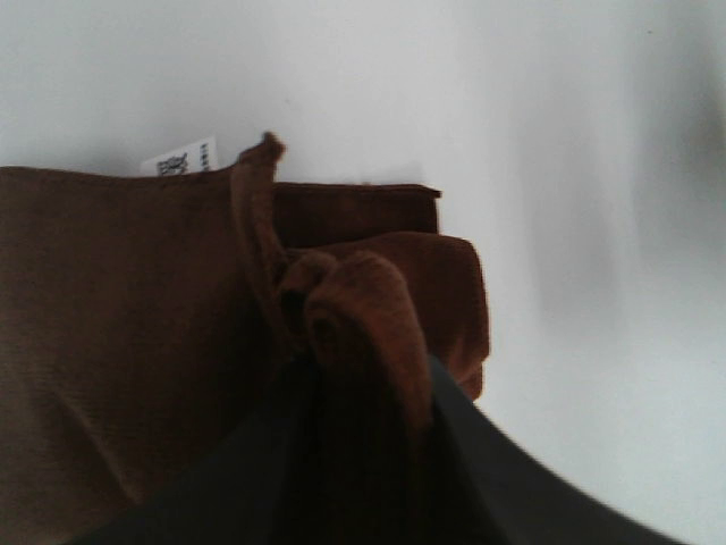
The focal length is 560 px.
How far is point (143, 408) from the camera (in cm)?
17.0
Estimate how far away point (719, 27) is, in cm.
36.0
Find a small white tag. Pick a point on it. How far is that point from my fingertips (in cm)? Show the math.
Where the fingertips would meet: pixel (360, 394), depth ≈ 12.1 cm
Small white tag: pixel (195, 158), depth ≈ 23.0 cm
Forward = object depth - fingertip depth = 23.0 - 12.1 = 10.9 cm
Right of the fingertips ≈ -6.7 cm
Down from the fingertips ≈ -6.8 cm
Straight-line distance = √(forward² + right² + down²) = √(10.9² + (-6.7)² + (-6.8)²) = 14.5 cm
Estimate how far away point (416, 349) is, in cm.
9.6
